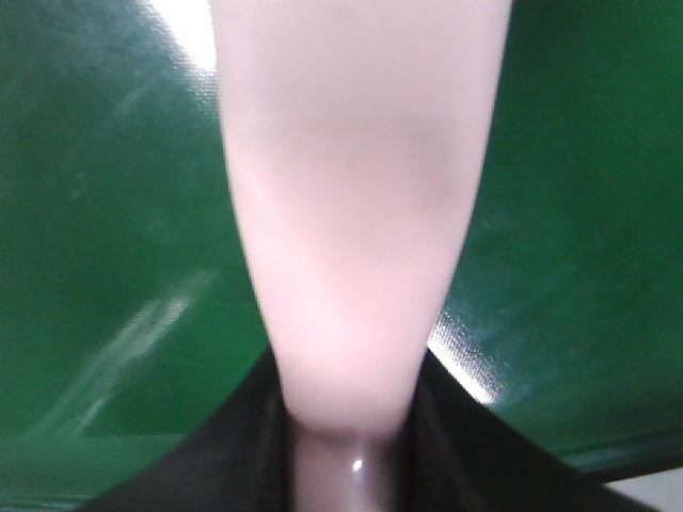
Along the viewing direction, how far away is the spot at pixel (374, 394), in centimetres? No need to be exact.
9 centimetres
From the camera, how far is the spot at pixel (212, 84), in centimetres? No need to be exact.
16 centimetres
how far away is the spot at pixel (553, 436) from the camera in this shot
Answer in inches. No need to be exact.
8 inches
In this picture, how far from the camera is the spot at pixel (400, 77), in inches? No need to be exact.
3 inches
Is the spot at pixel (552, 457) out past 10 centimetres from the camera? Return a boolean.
False
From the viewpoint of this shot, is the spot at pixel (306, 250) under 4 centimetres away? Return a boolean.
False
